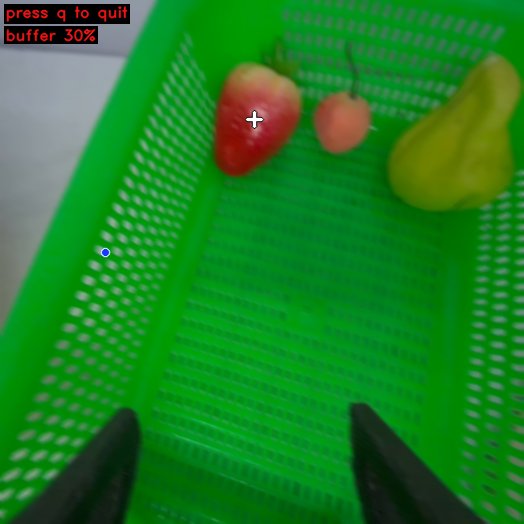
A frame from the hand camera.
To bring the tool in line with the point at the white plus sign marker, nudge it right.
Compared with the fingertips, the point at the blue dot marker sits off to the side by 66 mm to the left.
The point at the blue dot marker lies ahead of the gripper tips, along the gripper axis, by 73 mm.
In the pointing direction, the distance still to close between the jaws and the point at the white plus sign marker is 153 mm.
